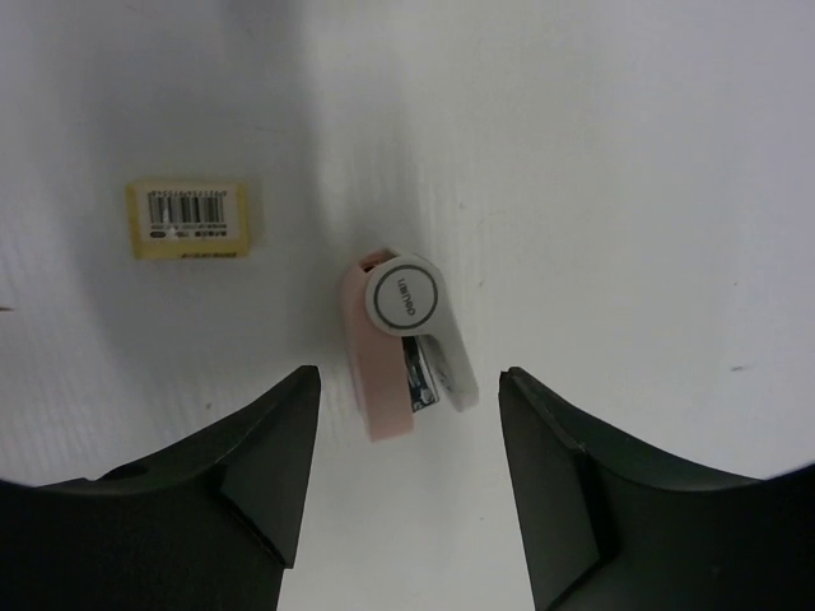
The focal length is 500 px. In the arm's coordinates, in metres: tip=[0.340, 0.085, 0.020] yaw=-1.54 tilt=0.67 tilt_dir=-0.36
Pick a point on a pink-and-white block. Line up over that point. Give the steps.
Pink-and-white block: pixel (395, 343)
Spot straight below the gripper: (393, 365)
Offset right in the image ≈ 0.001 m
Offset up in the image ≈ 0.008 m
Image right, in the arm's axes = (cos(yaw), sin(yaw)) = (cos(-1.54), sin(-1.54)) = (0.031, -1.000)
Image up, in the arm's axes = (-sin(yaw), cos(yaw)) = (1.000, 0.031)
Move = offset right × image right + offset up × image up = 0.001 × (0.031, -1.000) + 0.008 × (1.000, 0.031) = (0.008, -0.001) m
Goal = tip + move = (0.340, 0.085) + (0.008, -0.001) = (0.348, 0.084) m
Length of the move = √(0.008² + (-0.001)²) = 0.008 m
Lined up to begin with (within 0.02 m)? 0.008 < 0.02, so yes
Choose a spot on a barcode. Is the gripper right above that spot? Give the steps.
Barcode: pixel (190, 218)
Spot straight below the gripper: (393, 365)
Offset right in the image ≈ -0.058 m
Offset up in the image ≈ 0.049 m
Image right, in the arm's axes = (cos(yaw), sin(yaw)) = (cos(-1.54), sin(-1.54)) = (0.031, -1.000)
Image up, in the arm's axes = (-sin(yaw), cos(yaw)) = (1.000, 0.031)
Move = offset right × image right + offset up × image up = -0.058 × (0.031, -1.000) + 0.049 × (1.000, 0.031) = (0.047, 0.060) m
Goal = tip + move = (0.340, 0.085) + (0.047, 0.060) = (0.387, 0.145) m
Length of the move = √(0.047² + 0.060²) = 0.076 m
Lined up (within 0.02 m)? 0.076 ≥ 0.02, so no
